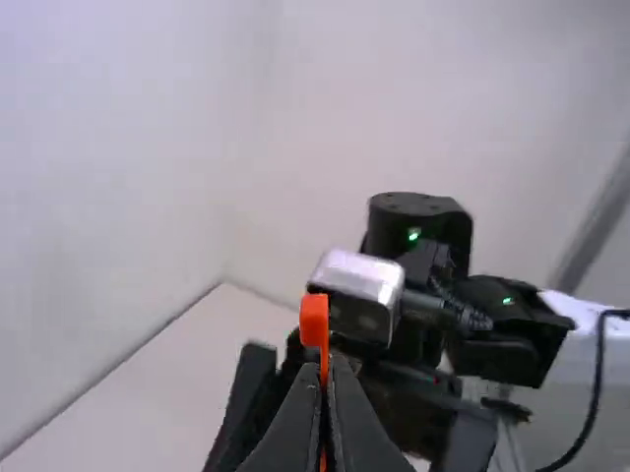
<question>What's the camera's distance to the spot at pixel (x=331, y=140)? Give it in m. Reply in plain English.</question>
<answer>Roughly 0.896 meters.</answer>
<question>i need the depth for the spot at pixel (x=605, y=136)
Give it in m. Reply in plain English.</question>
<answer>0.752 meters or so.</answer>
<question>Distance of the spot at pixel (x=138, y=220) relative to the spot at pixel (x=605, y=136)? Give it in m. Reply in plain English.</question>
<answer>Just about 0.894 meters.</answer>
<question>Compute the depth of the spot at pixel (x=160, y=436) in camera coordinates. Give it in m. Reply in plain English.</question>
<answer>I'd estimate 0.616 meters.</answer>
<question>Estimate the camera's range to the spot at pixel (x=138, y=220). Give it in m. Reply in plain English.</question>
<answer>0.645 meters from the camera.</answer>
<question>What depth does the camera see the spot at pixel (x=582, y=46) at? Give it in m. Reply in plain English.</question>
<answer>0.718 meters from the camera.</answer>
<question>In this picture, how far from the camera is the spot at pixel (x=522, y=300)? Give it in m. Reply in plain English.</question>
<answer>That's 0.287 meters.</answer>
<question>Judging from the image, how far is the spot at pixel (x=331, y=140) from the spot at pixel (x=520, y=201)? Give it in m. Reply in plain English.</question>
<answer>Roughly 0.440 meters.</answer>
